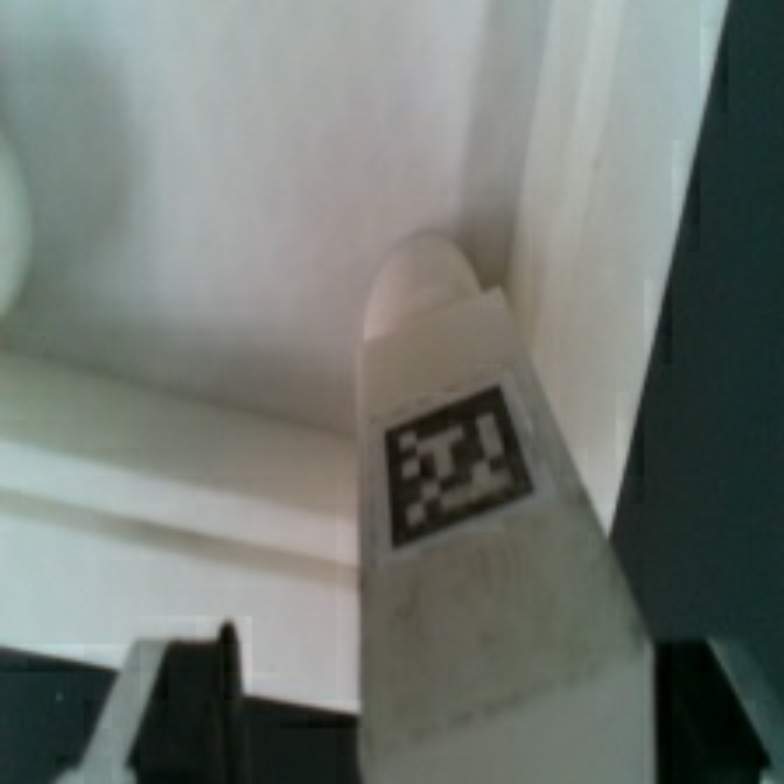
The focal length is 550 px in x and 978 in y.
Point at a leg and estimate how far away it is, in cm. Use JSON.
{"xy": [456, 491], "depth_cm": 8.2}
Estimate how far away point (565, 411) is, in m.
0.126
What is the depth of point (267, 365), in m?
0.148
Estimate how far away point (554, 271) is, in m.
0.120
